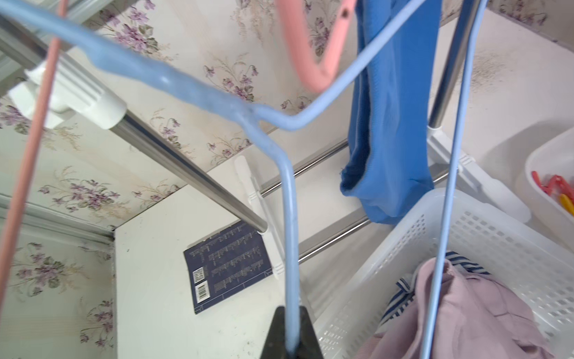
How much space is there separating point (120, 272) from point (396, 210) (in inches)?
25.77

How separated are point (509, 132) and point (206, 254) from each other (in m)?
0.649

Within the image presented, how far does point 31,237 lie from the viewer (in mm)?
533

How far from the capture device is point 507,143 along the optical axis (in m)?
0.421

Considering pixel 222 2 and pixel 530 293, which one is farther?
pixel 222 2

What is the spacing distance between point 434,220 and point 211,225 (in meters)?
0.459

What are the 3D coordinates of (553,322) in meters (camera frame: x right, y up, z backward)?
(0.355, -0.179, -0.296)

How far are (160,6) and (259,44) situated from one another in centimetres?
18.3

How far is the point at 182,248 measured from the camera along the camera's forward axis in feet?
1.822

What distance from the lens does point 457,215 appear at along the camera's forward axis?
0.329m

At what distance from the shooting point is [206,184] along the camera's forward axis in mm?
289

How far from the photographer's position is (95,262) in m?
0.636

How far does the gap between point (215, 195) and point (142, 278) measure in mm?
408

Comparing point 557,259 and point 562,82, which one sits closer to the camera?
point 557,259

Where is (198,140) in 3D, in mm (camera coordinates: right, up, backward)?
(-223, 92, -598)

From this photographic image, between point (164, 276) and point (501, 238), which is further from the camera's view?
point (164, 276)

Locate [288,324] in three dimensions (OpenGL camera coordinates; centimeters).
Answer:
(0.1, -4.3, -7.2)

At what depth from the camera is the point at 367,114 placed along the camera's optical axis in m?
0.205

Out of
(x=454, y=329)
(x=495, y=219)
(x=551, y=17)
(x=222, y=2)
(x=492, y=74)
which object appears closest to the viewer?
(x=454, y=329)

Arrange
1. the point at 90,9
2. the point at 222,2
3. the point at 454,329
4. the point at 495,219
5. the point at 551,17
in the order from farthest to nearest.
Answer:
the point at 551,17 > the point at 222,2 > the point at 90,9 > the point at 495,219 > the point at 454,329

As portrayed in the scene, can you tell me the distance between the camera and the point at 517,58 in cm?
48.6

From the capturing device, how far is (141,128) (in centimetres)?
20.9

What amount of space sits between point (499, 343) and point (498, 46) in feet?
1.872
